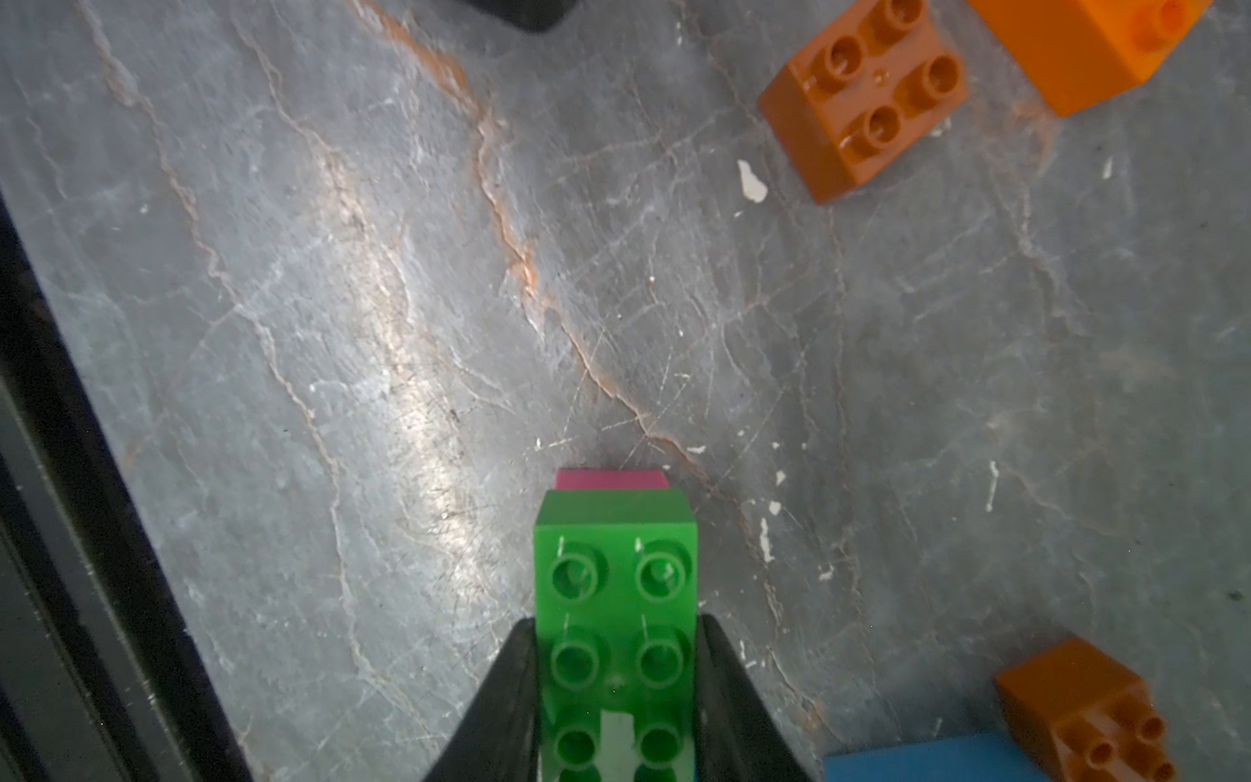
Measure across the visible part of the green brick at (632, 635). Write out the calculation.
Actual size ≈ 3.0 cm
Edge pixels: (536, 635), (694, 635)
Size in the image = 694 − 536 = 158 px
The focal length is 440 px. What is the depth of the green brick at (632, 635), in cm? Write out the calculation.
Distance = focal length × actual size / size in the image = 440 × 3.0 / 158 = 8.4 cm
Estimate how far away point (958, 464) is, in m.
0.136
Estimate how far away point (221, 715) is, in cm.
13.7
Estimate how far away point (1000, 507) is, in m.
0.139
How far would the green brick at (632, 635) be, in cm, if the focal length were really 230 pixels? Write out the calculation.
Distance = focal length × actual size / size in the image = 230 × 3.0 / 158 = 4.4 cm
